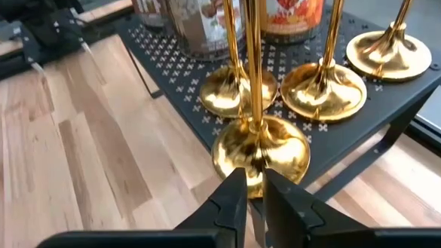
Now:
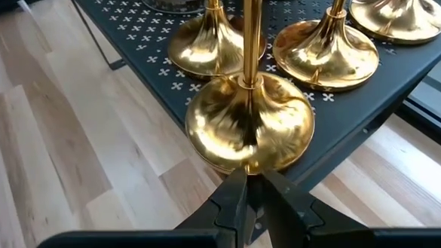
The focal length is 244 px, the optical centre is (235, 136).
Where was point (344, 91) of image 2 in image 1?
[336, 122]
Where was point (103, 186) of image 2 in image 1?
[145, 196]
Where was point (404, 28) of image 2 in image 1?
[392, 69]
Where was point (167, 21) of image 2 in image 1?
[199, 66]
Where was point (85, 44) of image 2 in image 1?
[131, 77]
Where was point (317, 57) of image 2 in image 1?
[315, 98]
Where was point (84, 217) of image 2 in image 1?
[131, 221]
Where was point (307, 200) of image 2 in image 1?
on the gripper
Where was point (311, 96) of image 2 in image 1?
[309, 126]
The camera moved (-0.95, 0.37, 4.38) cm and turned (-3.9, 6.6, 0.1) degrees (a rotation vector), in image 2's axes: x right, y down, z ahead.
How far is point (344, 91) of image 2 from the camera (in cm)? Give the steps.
Same point in image 1: (336, 122)
Lens distortion: small
With the camera's turn undone = (336, 122) rotated by (3.9, -6.6, -0.1) degrees = (305, 106)
Shift in x = 305 − 344 = -39 px
Pixels from centre = 305 − 235 = 70 px
Depth = (focal length × move right − pixels from centre × move ahead) ÷ shift = (244 × (-0.95) − 70 × 4.38) ÷ (-39) = (-231.8 − 306.6) ÷ (-39) = -538.4 ÷ (-39) = 13.8 cm
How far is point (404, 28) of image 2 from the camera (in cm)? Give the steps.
Same point in image 1: (392, 69)
Lens distortion: small
With the camera's turn undone = (392, 69) rotated by (3.9, -6.6, -0.1) degrees = (357, 55)
Shift in x = 357 − 404 = -47 px
Pixels from centre = 357 − 235 = 122 px
Depth = (focal length × move right − pixels from centre × move ahead) ÷ shift = (244 × (-0.95) − 122 × 4.38) ÷ (-47) = (-231.8 − 534.36) ÷ (-47) = -766.16 ÷ (-47) = 16.3 cm
